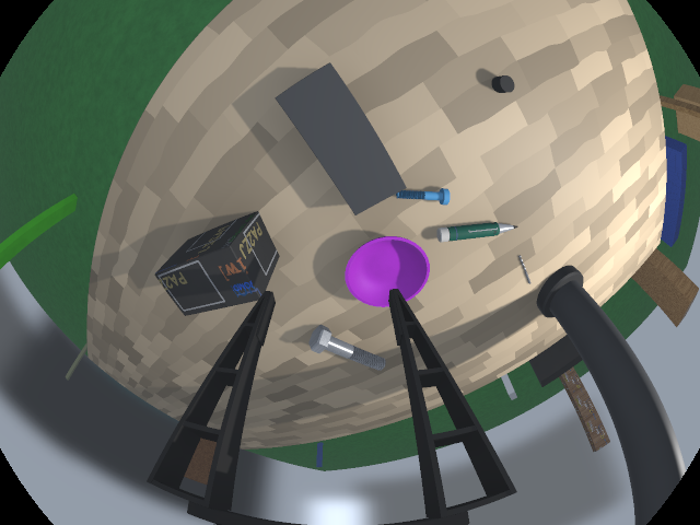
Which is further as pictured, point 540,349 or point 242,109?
point 540,349

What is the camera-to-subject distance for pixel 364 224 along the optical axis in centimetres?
23.2

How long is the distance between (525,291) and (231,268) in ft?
1.18

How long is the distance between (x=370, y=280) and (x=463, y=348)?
213 mm

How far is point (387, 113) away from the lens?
6.91 inches

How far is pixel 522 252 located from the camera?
0.25 meters

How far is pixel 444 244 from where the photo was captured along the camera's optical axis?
0.24 metres

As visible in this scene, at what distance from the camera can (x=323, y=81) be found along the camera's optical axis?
138 mm

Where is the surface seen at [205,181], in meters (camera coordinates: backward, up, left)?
(-0.201, 0.079, 0.140)

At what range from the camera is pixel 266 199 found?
8.47 inches

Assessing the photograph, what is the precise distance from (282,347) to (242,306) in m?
0.09

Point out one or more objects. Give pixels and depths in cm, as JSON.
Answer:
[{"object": "block", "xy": [341, 138], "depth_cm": 16.2}, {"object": "cap", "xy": [502, 84], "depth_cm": 14.2}, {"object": "bolt", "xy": [427, 195], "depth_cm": 20.4}, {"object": "bowl", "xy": [386, 270], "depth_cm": 25.6}, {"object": "box", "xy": [221, 267], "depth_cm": 17.3}, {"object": "marker", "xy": [471, 231], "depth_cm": 22.1}]

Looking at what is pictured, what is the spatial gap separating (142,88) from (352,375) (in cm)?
138.4

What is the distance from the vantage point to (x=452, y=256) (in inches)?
9.93

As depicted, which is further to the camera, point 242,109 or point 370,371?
point 370,371

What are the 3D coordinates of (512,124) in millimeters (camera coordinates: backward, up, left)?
(-172, 131, -154)

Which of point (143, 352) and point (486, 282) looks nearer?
point (486, 282)

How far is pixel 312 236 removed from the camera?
238 mm
